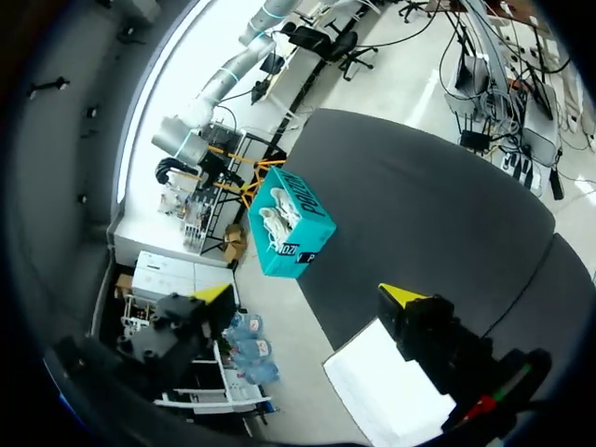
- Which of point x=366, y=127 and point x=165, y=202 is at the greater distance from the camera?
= point x=165, y=202
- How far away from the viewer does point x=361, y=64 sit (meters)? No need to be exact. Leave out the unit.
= 1.9
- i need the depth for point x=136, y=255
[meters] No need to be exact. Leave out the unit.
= 2.6
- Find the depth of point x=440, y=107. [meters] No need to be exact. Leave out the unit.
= 1.0
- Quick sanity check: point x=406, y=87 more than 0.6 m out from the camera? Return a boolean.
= True
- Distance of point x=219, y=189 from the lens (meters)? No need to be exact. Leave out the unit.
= 2.9
